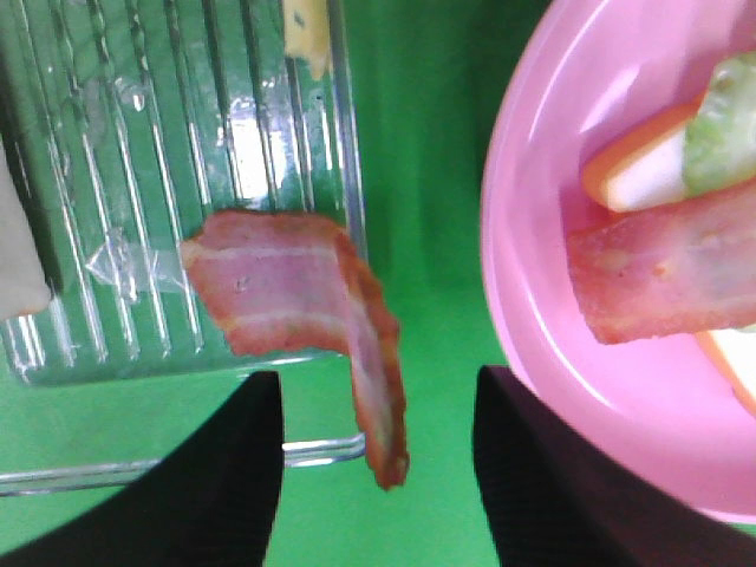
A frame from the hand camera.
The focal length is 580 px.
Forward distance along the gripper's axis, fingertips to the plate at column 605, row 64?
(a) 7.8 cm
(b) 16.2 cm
(a)
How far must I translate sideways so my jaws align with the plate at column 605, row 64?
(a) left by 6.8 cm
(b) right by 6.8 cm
(b)
